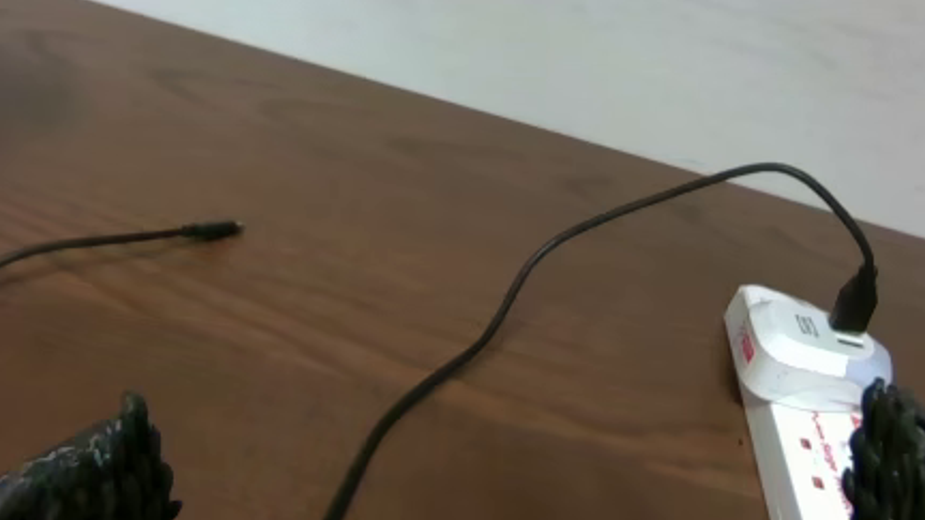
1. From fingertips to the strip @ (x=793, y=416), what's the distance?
I estimate 28.7 cm.
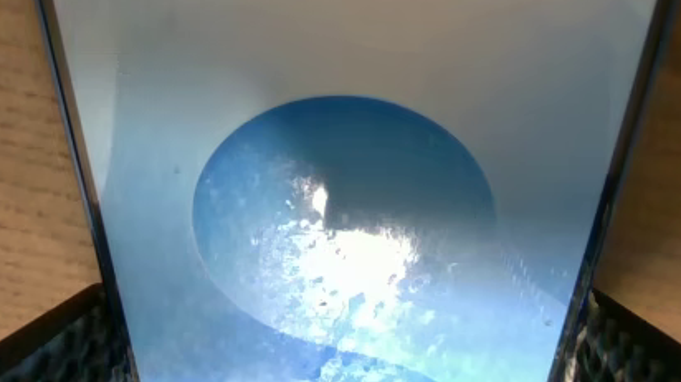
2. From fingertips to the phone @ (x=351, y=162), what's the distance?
I estimate 3.5 cm.
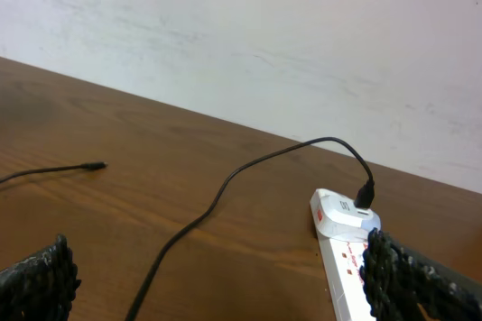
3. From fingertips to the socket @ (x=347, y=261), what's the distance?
I estimate 27.5 cm.
